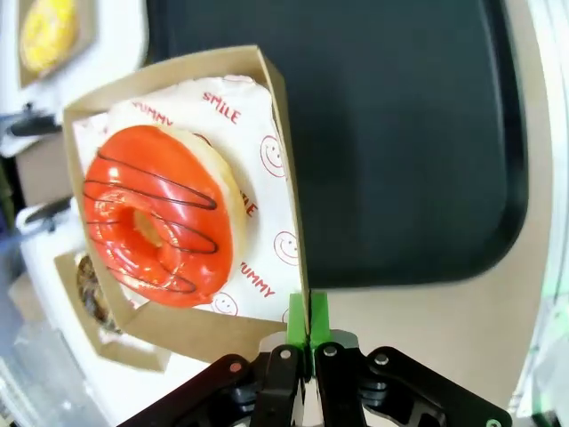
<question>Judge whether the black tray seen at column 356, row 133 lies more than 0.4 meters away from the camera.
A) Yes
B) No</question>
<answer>B</answer>
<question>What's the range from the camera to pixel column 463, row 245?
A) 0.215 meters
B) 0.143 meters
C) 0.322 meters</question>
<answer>A</answer>
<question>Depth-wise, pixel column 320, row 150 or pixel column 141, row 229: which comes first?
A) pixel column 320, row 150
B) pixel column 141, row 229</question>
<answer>B</answer>
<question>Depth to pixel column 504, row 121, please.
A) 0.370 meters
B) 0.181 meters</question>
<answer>B</answer>
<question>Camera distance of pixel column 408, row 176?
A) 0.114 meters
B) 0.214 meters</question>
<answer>B</answer>
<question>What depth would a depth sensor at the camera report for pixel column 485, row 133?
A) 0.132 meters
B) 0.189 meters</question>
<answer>B</answer>
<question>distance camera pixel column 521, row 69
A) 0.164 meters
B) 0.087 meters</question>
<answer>A</answer>
